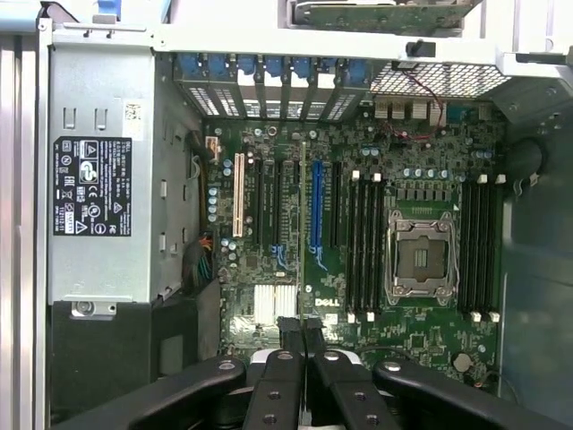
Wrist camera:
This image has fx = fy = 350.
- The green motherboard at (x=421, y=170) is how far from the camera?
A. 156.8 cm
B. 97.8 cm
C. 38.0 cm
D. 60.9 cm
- C
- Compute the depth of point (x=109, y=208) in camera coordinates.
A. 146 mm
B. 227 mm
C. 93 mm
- B
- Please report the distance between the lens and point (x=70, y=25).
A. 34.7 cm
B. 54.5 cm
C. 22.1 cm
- C
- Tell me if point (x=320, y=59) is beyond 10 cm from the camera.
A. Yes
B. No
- A
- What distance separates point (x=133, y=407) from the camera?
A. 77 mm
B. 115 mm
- A
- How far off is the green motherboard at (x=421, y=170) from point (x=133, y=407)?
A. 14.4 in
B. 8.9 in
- A
